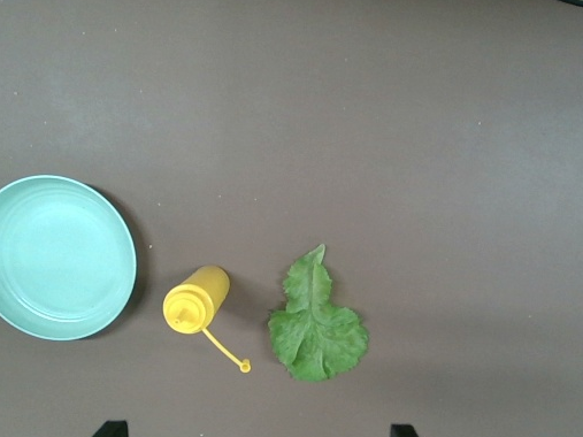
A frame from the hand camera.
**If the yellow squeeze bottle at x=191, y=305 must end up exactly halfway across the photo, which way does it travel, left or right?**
right

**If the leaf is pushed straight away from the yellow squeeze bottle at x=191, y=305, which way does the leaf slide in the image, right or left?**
right

